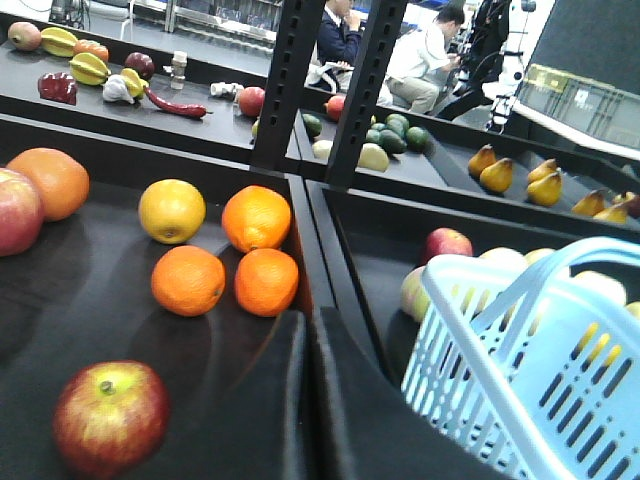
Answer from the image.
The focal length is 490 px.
Query: Would the basket @ (470, 301) remain out ahead of the end effector after it moves 0.15 m forward? Reply YES or NO.
Result: YES
Query: Could you estimate how far the apple @ (111, 414) is from the fingertips of the gripper, in metres? Leave out the unit.
Result: 0.249
Query: So is the basket @ (470, 301) left of the fingers, or right of them?
Result: right
